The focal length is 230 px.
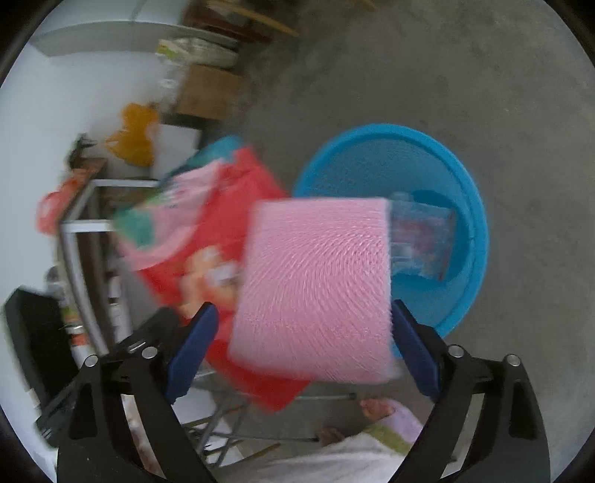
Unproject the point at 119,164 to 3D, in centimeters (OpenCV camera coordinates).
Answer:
(-147.4, -64.2, 132.7)

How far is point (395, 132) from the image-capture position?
0.619 ft

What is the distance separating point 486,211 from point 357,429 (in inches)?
23.30

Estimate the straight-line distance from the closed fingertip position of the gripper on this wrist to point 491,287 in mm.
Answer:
339

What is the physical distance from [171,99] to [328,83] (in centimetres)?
90.0

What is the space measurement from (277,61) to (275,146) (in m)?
0.405

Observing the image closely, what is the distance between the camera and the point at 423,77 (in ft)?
1.071

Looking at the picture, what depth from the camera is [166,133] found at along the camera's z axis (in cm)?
112.0

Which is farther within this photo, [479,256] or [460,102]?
[460,102]

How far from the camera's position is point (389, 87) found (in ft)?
1.271

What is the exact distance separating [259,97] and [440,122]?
28.90 inches

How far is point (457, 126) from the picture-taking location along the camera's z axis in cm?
29.7

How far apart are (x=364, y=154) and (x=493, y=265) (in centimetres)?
27.2

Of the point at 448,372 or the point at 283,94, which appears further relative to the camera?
the point at 283,94

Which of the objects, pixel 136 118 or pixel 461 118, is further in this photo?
pixel 136 118

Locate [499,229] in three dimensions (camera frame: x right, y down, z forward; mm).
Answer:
(311, -23, 264)

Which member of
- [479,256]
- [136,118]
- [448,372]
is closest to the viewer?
[448,372]

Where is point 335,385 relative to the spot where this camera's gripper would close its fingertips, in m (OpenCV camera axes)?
(0.086, 0.337, 0.392)

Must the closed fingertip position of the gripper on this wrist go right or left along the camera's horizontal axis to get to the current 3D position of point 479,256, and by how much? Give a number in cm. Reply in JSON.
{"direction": "right", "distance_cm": 13.2}

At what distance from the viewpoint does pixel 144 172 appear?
1.417m

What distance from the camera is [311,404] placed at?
57.6 cm

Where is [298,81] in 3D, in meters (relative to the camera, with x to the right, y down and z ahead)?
(-0.014, -0.526, 0.605)

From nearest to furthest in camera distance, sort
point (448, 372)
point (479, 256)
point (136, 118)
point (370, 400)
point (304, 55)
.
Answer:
point (448, 372) → point (479, 256) → point (370, 400) → point (304, 55) → point (136, 118)

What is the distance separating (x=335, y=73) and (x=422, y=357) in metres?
0.661

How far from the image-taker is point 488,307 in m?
0.276

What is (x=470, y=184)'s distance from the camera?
0.457 ft

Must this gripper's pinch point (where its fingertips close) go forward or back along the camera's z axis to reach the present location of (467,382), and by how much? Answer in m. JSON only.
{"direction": "back", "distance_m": 0.083}
